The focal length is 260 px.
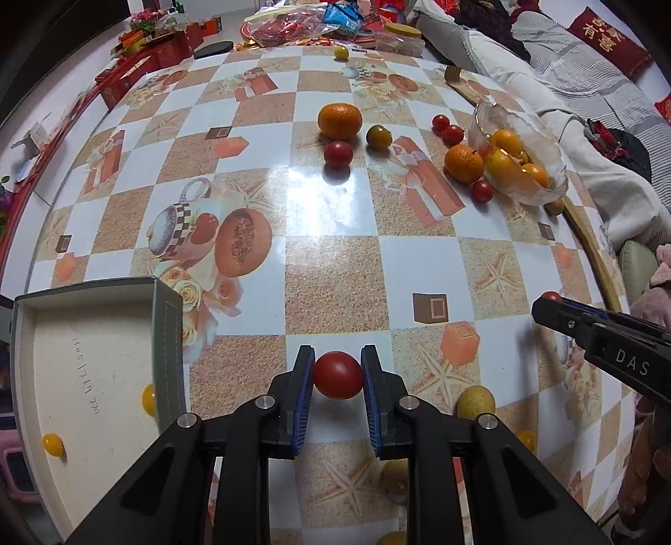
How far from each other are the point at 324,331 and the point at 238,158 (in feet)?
0.53

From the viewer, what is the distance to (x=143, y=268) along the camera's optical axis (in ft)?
0.50

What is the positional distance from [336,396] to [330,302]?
6.3cm

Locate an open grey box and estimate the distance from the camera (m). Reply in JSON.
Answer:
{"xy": [168, 336], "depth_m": 0.124}

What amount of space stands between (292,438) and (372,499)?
0.364 ft

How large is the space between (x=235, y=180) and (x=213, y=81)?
0.22 meters

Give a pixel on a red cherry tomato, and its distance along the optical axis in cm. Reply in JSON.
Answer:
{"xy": [338, 376], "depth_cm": 10.6}

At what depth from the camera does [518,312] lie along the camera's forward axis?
0.17m

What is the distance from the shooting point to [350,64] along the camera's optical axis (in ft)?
0.88

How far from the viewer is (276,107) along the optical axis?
0.718 feet

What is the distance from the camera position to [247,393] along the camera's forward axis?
13.6 cm

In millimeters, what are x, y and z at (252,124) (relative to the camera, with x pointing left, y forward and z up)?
(84, 208, 159)

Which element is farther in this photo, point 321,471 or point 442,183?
point 442,183

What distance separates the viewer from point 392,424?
0.230 ft

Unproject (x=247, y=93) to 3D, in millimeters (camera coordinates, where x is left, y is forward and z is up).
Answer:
(107, 228, 227)

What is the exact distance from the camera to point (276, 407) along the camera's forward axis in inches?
2.92

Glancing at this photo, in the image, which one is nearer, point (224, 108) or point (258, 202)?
point (258, 202)

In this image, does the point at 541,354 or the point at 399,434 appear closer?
the point at 399,434

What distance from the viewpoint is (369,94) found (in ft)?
0.78
